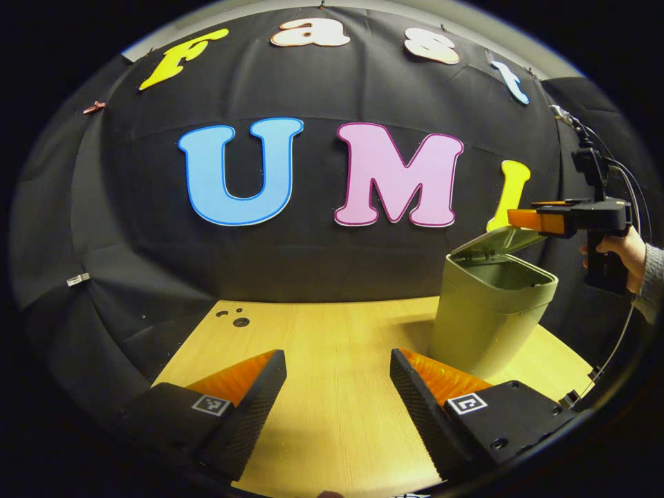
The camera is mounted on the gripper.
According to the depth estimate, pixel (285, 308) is 0.709 metres from the camera.
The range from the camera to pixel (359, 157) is 0.490 metres.
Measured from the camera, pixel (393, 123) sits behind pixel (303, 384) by 0.069 metres.
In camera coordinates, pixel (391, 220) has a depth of 0.569 metres.
